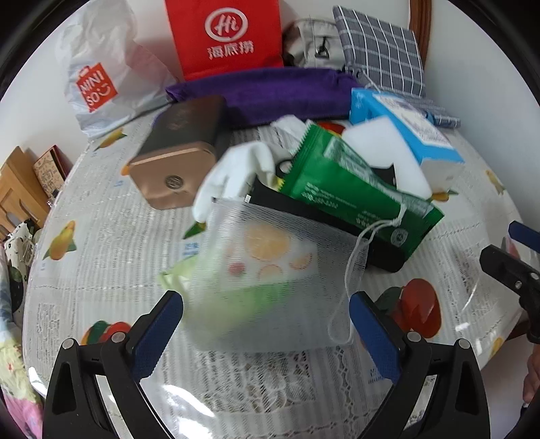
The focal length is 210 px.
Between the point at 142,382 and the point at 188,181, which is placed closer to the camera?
the point at 142,382

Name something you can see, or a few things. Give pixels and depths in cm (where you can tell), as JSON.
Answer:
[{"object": "white mesh pouch", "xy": [270, 270]}, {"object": "gold-brown box", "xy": [175, 162], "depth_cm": 14.5}, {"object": "green packet", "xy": [358, 192], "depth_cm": 11.9}]

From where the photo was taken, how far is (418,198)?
118 mm

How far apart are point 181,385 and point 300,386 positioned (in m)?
0.082

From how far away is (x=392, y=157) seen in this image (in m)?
0.135

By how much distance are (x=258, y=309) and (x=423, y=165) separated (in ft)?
0.614

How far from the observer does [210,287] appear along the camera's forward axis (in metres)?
0.117

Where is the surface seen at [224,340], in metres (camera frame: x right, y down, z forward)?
(-0.027, 0.068, 0.119)

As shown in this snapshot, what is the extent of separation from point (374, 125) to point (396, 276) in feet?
0.414

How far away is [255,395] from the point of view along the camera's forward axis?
4.15 inches

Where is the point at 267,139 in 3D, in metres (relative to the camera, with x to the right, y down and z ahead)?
(0.001, -0.119, 0.240)

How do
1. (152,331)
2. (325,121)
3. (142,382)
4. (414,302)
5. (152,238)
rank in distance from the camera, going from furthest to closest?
1. (325,121)
2. (152,238)
3. (414,302)
4. (142,382)
5. (152,331)

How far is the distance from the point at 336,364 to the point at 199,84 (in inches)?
19.15

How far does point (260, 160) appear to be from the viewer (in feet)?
0.474

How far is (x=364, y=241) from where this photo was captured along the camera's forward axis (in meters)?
0.130

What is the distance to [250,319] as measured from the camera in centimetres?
12.1

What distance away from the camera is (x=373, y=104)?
0.617 ft

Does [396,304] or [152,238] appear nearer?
[396,304]
